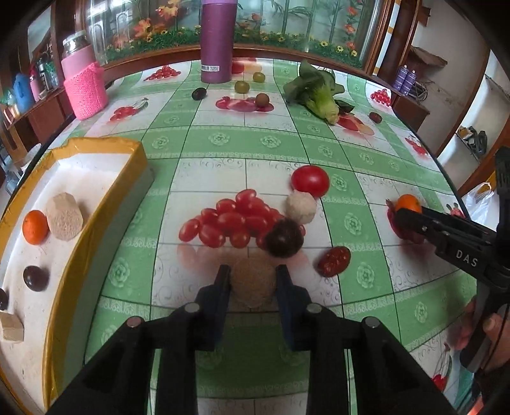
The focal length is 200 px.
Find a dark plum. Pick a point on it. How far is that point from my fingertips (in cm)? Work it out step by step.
Where the fingertips would meet: at (251, 270), depth ≈ 13.1 cm
Dark plum: at (284, 238), depth ≈ 12.7 cm
Forward = object depth - fingertip depth = 12.7 - 13.1 = -0.4 cm
Right of the fingertips ≈ 2.1 cm
Down from the fingertips ≈ -2.3 cm
Distance = √(forward² + right² + down²) = √((-0.4)² + 2.1² + (-2.3)²) = 3.1 cm
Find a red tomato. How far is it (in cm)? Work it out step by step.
Pixel: (310, 181)
Edge pixels: (292, 172), (329, 187)
Size in pixels = √((329 - 292)² + (187 - 172)²) = 40 px
True size ≈ 3.3 cm
Distance from the camera = focal length · true size / size in pixels = 200 · 3.3 / 40 = 16.5 cm
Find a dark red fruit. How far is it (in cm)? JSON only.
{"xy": [334, 261], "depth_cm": 12.7}
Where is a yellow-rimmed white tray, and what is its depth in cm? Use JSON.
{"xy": [105, 204], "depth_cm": 10.0}
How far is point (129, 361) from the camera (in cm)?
4.1
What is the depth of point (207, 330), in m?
0.07
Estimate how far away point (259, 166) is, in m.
0.19
